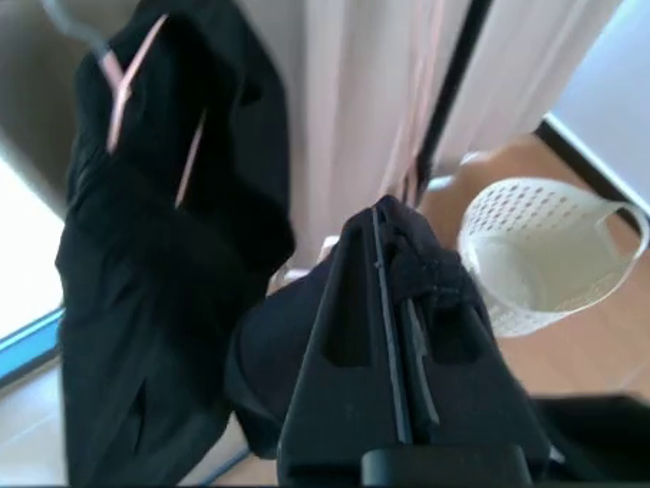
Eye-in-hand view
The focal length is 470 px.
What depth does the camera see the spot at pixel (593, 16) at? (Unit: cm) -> 117.6 cm
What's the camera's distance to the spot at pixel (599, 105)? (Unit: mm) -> 1377 mm
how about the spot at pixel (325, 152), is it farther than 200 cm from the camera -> no
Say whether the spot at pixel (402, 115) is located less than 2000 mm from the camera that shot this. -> yes
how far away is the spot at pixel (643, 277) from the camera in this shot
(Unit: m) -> 1.420 m
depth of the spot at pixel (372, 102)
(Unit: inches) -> 35.2 in
